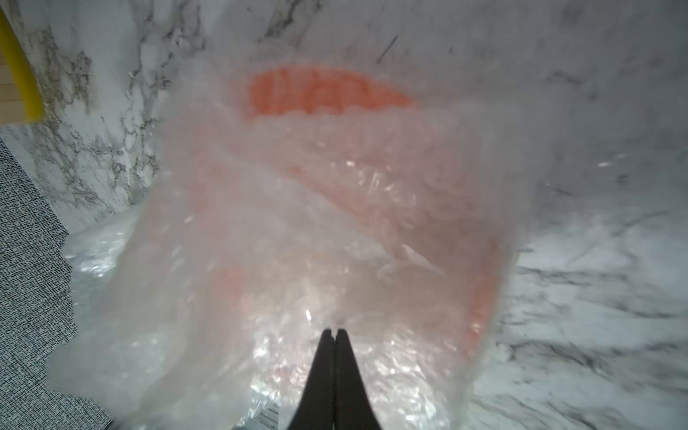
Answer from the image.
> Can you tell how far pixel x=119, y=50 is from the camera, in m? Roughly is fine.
Its depth is about 0.17 meters.
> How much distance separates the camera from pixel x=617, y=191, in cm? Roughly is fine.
It's 7 centimeters away.
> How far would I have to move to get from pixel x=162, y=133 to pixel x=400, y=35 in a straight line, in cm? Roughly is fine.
Roughly 18 centimeters.
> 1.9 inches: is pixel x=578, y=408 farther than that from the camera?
Yes
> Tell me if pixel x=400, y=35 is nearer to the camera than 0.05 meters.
No
